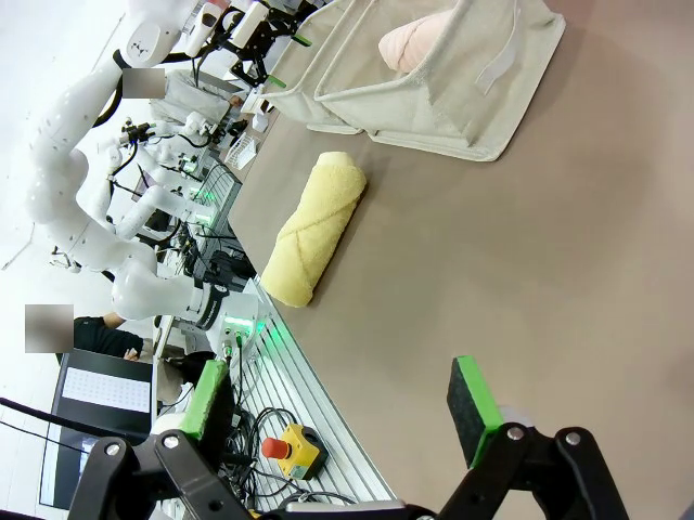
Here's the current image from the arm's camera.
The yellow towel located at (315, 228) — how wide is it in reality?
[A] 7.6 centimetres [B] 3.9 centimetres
[A]
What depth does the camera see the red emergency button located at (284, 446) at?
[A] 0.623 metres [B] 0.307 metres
[A]
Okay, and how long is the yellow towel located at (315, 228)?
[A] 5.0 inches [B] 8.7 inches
[B]
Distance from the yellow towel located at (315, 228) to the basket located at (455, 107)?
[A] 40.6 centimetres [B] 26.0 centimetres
[B]
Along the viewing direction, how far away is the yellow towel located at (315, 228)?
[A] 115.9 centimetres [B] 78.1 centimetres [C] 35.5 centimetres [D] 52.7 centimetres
[D]
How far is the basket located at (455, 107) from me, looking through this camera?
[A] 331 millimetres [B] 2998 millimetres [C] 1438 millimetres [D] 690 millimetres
[A]
